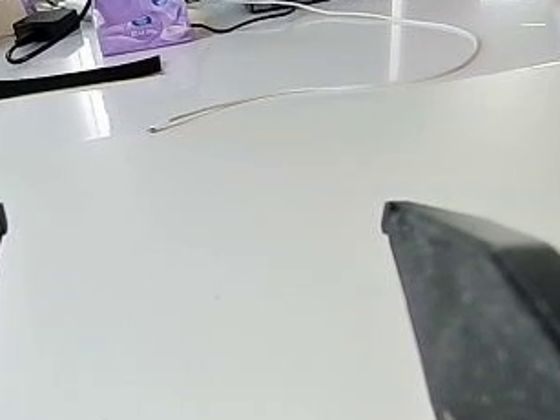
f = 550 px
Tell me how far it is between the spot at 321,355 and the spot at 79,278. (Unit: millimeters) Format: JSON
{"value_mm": 146}
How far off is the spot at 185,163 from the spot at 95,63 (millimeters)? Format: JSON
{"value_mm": 307}
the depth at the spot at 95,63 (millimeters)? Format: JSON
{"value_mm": 643}
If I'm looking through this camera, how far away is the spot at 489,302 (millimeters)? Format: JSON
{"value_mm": 73}
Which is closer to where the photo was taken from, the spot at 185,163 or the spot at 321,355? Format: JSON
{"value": "spot at 321,355"}
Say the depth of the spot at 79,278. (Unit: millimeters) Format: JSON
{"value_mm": 309}
